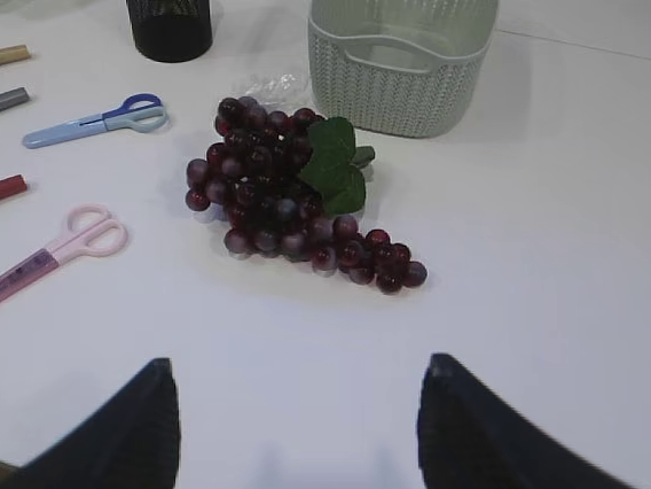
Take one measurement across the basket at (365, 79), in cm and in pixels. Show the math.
Real size ~ 13.7 cm
Edges: (311, 68), (478, 68)
Size in the image = 478 - 311 = 167 px
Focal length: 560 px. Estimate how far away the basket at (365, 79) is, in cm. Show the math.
Depth = focal length * real size / size in the image = 560 * 13.7 / 167 = 45.9 cm
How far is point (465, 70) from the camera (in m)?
0.444
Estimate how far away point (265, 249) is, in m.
0.403
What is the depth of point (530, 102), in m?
0.547
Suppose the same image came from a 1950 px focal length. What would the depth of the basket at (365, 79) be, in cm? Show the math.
Depth = focal length * real size / size in the image = 1950 * 13.7 / 167 = 160.0 cm
